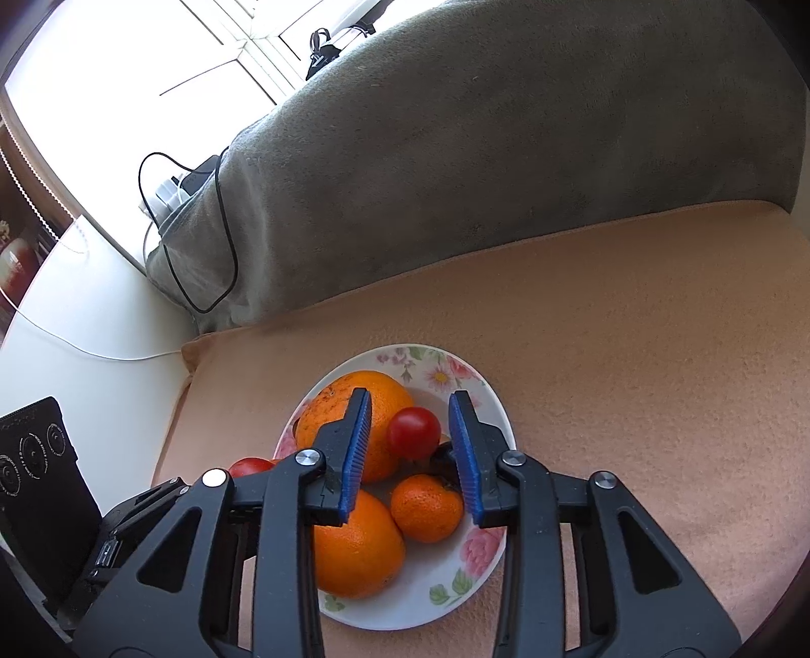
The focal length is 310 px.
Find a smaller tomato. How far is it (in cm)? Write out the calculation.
Location: (414, 430)
Endpoints: (386, 433), (441, 433)
Span in pixels = 441 − 386 = 55 px
True span ≈ 2.3 cm
Distance from the camera = focal length × true span ÷ span in pixels = 310 × 2.3 ÷ 55 = 13.0 cm
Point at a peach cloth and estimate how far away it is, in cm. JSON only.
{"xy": [642, 348], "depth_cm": 13.8}
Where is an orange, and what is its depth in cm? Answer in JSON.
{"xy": [389, 396], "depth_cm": 16.1}
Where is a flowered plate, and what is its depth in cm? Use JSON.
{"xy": [440, 574], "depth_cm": 11.4}
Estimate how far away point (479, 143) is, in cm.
16.2
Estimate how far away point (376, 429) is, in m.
0.149
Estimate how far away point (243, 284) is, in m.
0.337
